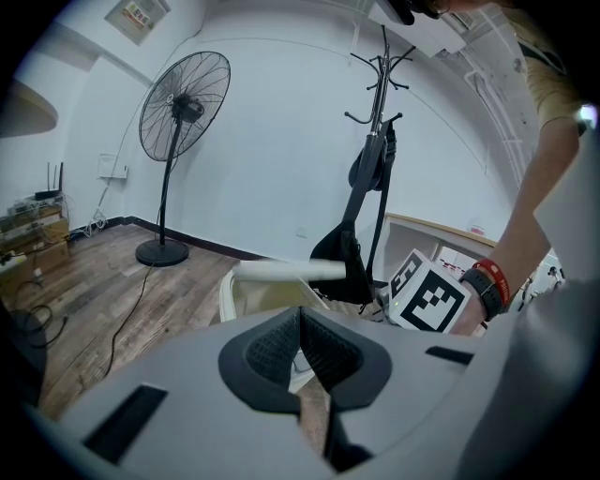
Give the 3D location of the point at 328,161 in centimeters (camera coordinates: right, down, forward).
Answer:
(23.7, -62.2, 107.5)

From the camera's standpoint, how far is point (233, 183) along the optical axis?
1.05 metres

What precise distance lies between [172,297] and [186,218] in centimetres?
78.4

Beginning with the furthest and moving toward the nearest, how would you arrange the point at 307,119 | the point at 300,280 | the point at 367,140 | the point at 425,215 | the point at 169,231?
the point at 425,215 → the point at 169,231 → the point at 307,119 → the point at 367,140 → the point at 300,280

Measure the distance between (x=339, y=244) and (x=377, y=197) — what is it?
3.261 ft

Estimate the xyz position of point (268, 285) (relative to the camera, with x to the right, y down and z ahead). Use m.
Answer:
(-0.092, 0.142, 0.404)

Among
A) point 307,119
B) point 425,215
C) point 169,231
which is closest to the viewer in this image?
point 307,119

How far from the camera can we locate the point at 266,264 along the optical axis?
1.302 ft

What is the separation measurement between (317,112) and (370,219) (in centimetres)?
105.1

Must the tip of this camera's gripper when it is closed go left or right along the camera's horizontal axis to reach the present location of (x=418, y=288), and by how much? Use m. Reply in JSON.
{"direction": "right", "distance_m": 0.113}

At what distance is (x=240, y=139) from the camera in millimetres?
965

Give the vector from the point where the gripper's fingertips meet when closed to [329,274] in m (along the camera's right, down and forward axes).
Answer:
(0.100, 0.079, 0.389)

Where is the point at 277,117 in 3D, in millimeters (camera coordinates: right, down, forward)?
(-174, -971, 945)

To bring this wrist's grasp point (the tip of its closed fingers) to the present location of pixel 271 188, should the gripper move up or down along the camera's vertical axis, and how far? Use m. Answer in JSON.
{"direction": "up", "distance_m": 0.443}

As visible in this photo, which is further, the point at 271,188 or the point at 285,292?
the point at 271,188

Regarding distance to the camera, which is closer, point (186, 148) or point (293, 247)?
point (186, 148)

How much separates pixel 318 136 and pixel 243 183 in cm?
72.0

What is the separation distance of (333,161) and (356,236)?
694 millimetres

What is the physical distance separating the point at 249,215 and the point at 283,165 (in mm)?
486

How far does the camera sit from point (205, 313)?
59.2 cm

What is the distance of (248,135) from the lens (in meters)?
0.96

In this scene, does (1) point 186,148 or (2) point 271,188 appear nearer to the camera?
(1) point 186,148

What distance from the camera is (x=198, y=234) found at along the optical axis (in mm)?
1133

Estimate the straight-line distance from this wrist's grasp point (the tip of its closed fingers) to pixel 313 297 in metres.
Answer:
0.25

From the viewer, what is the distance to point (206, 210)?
1.09m

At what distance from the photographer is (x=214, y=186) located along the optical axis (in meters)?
1.04

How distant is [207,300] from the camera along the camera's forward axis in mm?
674
